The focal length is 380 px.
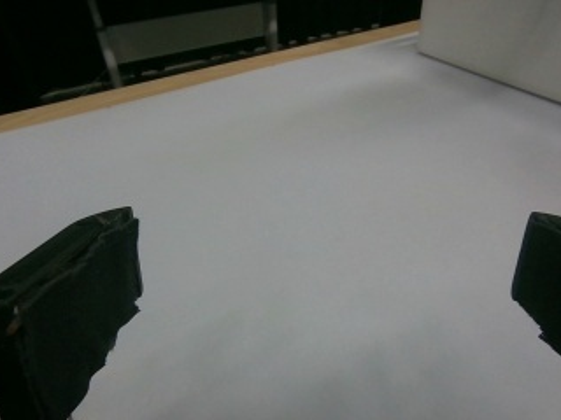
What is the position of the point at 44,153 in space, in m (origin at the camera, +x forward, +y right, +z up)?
(0.321, -0.197, 0.048)

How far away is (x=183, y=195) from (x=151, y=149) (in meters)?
0.075

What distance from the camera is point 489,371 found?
169 millimetres

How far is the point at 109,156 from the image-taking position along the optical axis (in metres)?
0.315

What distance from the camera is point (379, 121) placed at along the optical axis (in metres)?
0.349

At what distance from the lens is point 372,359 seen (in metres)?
0.176

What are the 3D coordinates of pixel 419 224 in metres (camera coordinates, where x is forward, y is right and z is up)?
(0.244, 0.090, -0.010)

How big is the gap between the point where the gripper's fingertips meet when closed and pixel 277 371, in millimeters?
92

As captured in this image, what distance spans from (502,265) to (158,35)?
1.679 m

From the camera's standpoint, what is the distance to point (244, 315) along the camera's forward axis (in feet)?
0.644

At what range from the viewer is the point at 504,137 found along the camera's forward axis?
12.73 inches

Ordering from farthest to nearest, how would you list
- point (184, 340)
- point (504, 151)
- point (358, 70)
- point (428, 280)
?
point (358, 70) → point (504, 151) → point (428, 280) → point (184, 340)

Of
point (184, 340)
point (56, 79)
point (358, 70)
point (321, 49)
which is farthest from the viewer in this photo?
point (56, 79)

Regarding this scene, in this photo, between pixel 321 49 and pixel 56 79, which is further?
pixel 56 79

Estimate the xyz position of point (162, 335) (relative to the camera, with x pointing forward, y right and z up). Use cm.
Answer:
(18.9, -5.8, -6.2)

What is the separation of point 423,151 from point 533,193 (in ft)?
0.280

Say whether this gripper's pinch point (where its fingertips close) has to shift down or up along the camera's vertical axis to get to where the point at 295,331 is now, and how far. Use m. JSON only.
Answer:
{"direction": "down", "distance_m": 0.054}

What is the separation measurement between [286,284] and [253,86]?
274mm

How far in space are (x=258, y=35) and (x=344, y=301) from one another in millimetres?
1832

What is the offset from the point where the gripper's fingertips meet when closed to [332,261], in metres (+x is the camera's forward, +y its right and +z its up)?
(0.110, 0.017, -0.024)

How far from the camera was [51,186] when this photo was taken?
285 millimetres

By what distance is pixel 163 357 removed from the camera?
180 mm

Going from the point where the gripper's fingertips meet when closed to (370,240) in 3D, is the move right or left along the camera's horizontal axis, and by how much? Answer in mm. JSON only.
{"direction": "right", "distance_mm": 43}

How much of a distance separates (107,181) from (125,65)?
1514 millimetres

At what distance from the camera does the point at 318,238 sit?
23.7cm

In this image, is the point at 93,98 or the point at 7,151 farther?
the point at 93,98

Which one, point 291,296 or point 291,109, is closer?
point 291,296
